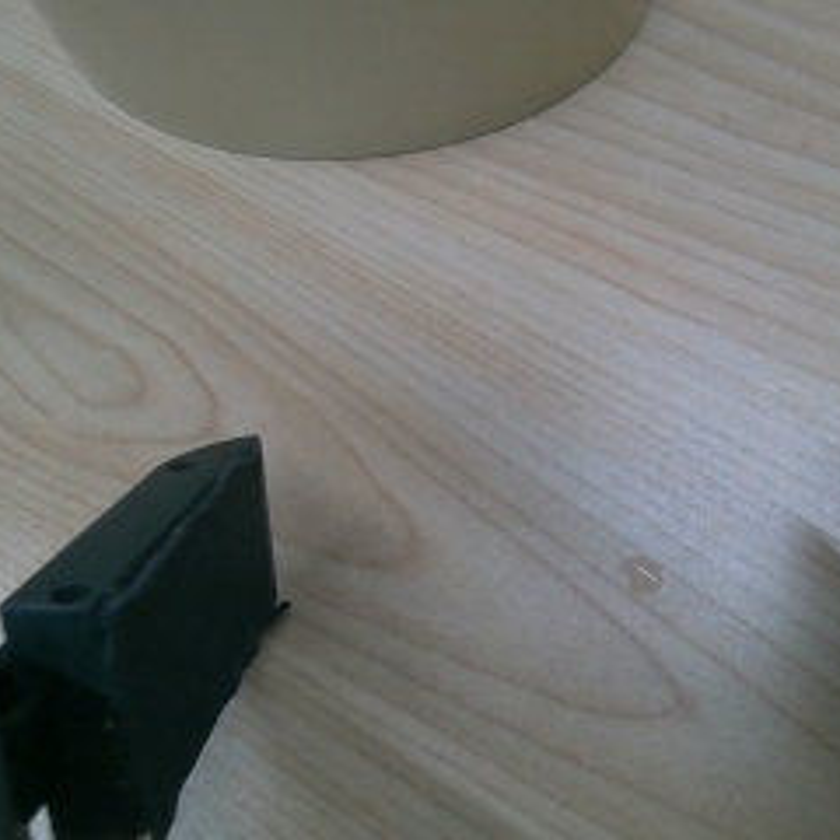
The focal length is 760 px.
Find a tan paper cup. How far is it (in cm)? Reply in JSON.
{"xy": [264, 78], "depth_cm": 12.6}
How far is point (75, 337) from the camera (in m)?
0.122
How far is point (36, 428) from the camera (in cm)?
11.4
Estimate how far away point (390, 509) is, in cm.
10.8
